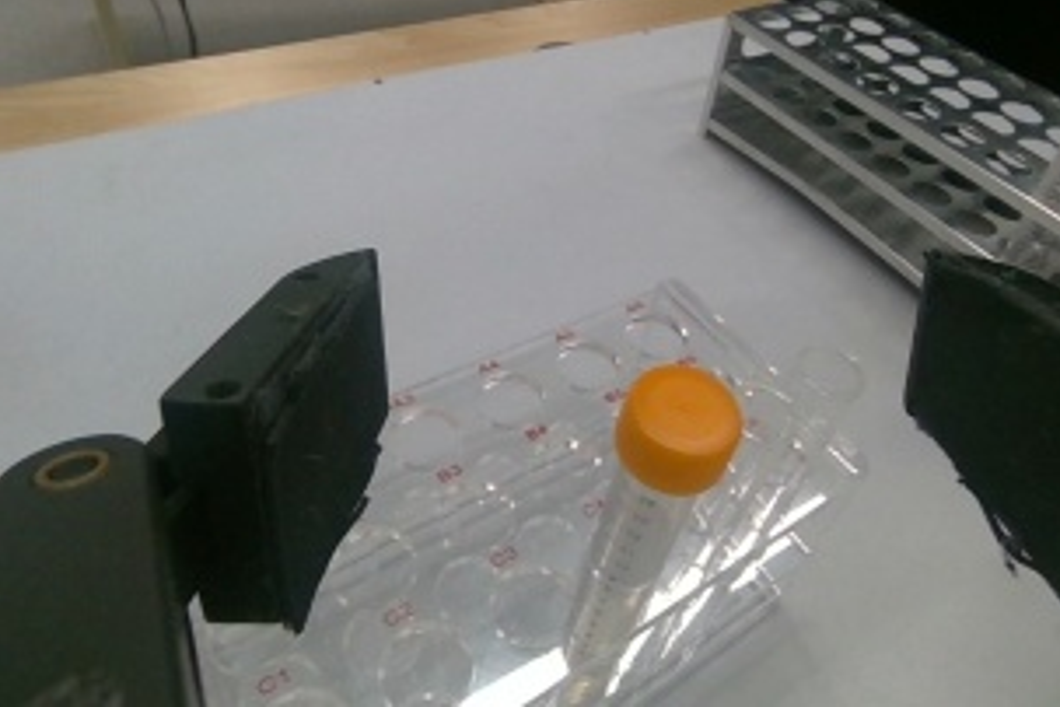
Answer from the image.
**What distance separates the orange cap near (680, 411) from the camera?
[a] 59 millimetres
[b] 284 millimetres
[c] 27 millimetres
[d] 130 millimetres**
d

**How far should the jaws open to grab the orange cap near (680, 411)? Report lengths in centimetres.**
1.9 centimetres

